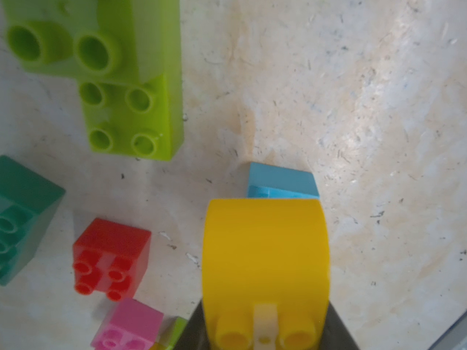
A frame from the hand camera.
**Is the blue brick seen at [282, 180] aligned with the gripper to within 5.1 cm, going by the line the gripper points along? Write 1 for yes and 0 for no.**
1

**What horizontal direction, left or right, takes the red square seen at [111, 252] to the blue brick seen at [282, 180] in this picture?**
Right

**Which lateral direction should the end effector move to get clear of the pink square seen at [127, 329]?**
Right

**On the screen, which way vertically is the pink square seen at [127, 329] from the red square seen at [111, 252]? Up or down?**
Down

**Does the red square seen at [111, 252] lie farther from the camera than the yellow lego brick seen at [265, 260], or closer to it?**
Farther

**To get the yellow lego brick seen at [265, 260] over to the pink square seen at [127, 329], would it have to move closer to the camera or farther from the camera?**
Farther

